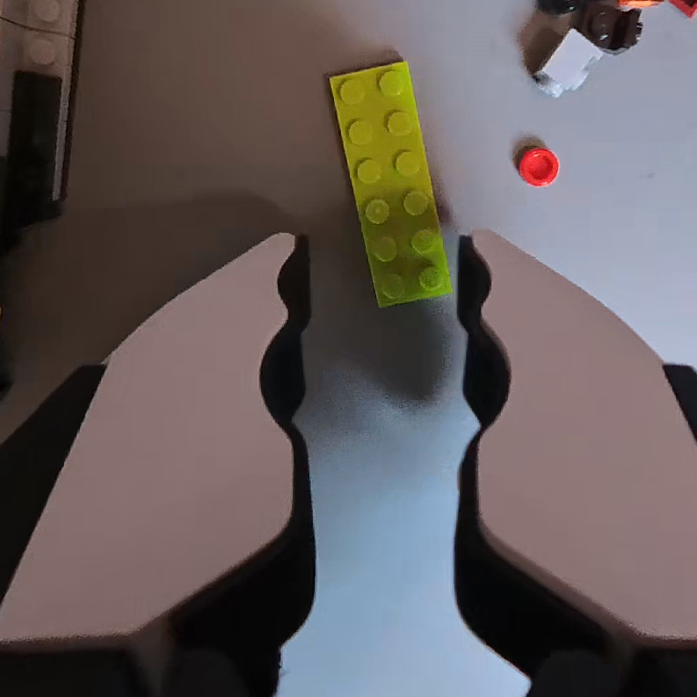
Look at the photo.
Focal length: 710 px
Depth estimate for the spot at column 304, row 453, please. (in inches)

3.3 inches

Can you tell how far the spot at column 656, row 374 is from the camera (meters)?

0.091 meters

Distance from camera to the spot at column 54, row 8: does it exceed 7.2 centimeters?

Yes

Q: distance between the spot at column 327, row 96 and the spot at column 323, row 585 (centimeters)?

11.0 centimeters

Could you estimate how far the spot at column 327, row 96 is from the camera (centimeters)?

14.2 centimeters

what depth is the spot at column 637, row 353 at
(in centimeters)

9.4 centimeters

